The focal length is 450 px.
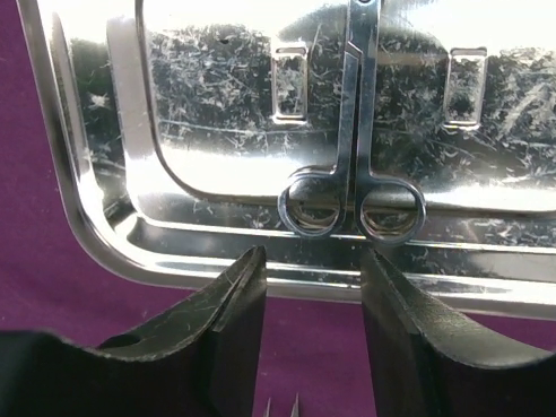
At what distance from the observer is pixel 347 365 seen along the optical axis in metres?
0.202

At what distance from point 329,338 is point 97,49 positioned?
0.497ft

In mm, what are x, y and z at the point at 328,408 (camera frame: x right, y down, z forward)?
(25, 97, 215)

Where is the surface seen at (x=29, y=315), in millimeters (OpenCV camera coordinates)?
(-125, 54, 235)

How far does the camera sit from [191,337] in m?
0.077

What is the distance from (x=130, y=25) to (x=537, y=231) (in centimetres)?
16.9

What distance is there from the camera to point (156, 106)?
0.175 m

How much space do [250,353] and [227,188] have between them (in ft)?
0.266

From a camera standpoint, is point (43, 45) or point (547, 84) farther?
point (43, 45)

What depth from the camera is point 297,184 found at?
174mm

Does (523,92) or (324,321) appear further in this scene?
(324,321)

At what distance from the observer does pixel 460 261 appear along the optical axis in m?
0.170

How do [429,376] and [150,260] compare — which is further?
[150,260]

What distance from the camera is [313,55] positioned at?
0.154 metres

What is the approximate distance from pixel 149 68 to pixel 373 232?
0.347ft

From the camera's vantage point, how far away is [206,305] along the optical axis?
9.6 cm

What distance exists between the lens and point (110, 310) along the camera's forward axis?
0.221 metres
